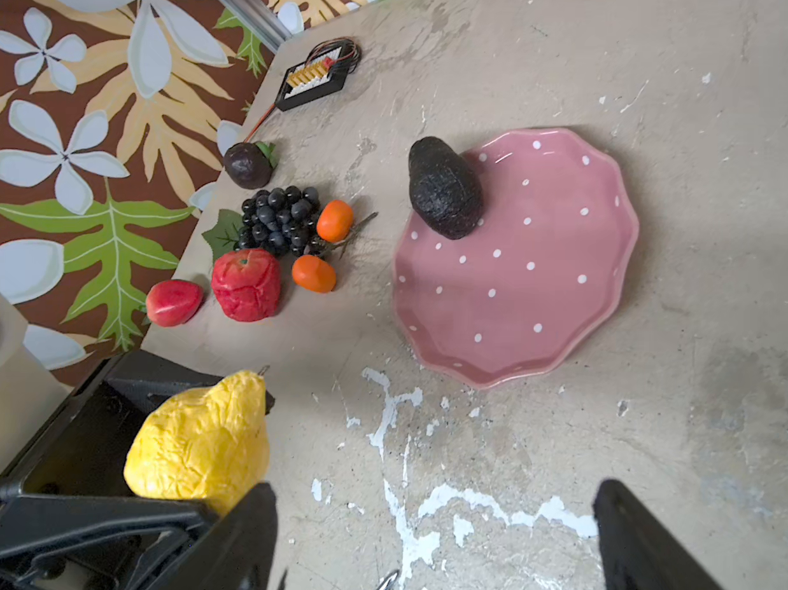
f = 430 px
Which side of the yellow plastic lemon is the inner side, facing the dark bumpy plastic avocado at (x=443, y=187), in the image, right or left?
right

Is it false or true that the yellow plastic lemon lies on the side of the dark bumpy plastic avocado opposite the left?
false

